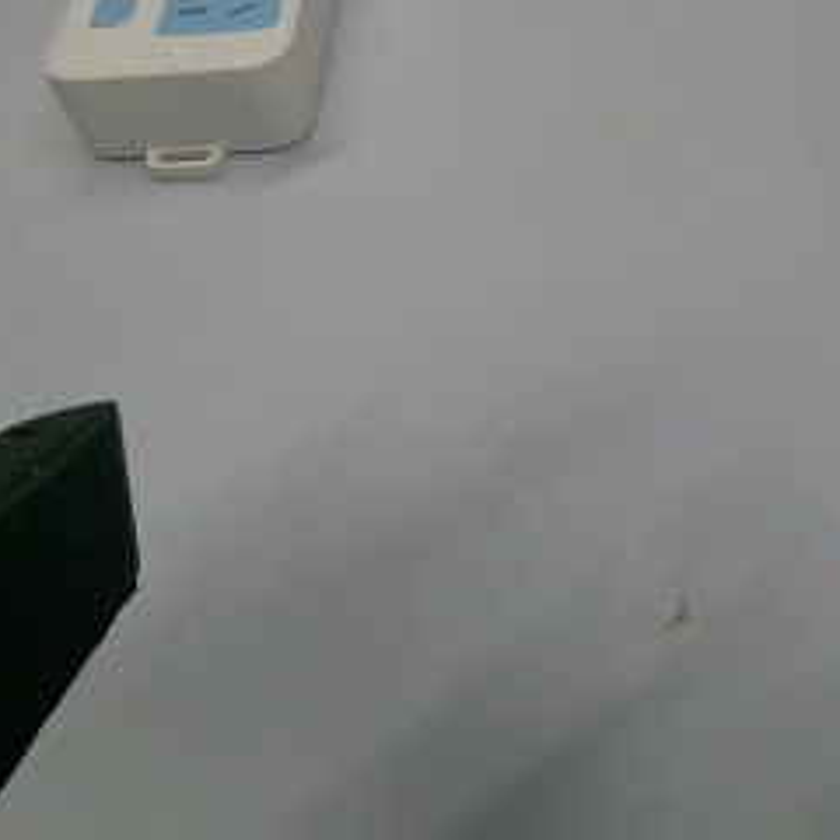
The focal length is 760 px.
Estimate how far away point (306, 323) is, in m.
0.188
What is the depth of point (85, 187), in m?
0.220
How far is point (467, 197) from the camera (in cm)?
20.4
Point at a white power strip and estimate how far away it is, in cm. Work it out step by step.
Pixel: (183, 78)
Endpoints: (54, 89), (320, 89)
Apparent size = 320 - 54 = 266 px
Actual size ≈ 7.1 cm
Distance from the camera = focal length · actual size / apparent size = 760 · 7.1 / 266 = 20.3 cm
